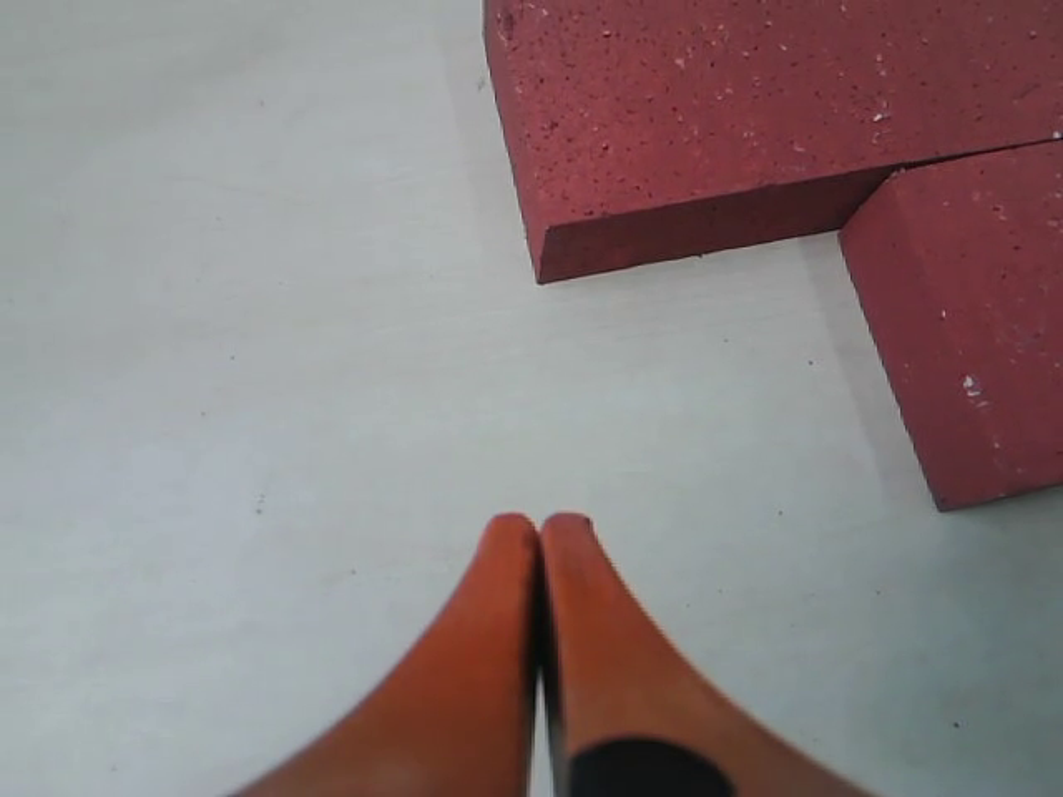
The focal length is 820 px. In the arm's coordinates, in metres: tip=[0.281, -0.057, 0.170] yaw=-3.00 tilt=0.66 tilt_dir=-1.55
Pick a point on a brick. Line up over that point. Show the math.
Brick: at (954, 248)
Going straight down, the gripper lands at: (486, 595)
Error right in the picture ≈ 0.163 m
Error up in the picture ≈ 0.119 m
Picture right, in the arm's axes = (cos(yaw), sin(yaw)) = (cos(-3.00), sin(-3.00)) = (-0.990, -0.141)
Picture up, in the arm's axes = (-sin(yaw), cos(yaw)) = (0.141, -0.990)
Move = error right × picture right + error up × picture up = 0.163 × (-0.990, -0.141) + 0.119 × (0.141, -0.990) = (-0.145, -0.141) m
Goal = tip + move = (0.281, -0.057) + (-0.145, -0.141) = (0.136, -0.198) m
Length of the move = √((-0.145)² + (-0.141)²) = 0.202 m
Already lined up (within 0.02 m)? 0.202 ≥ 0.02, so no
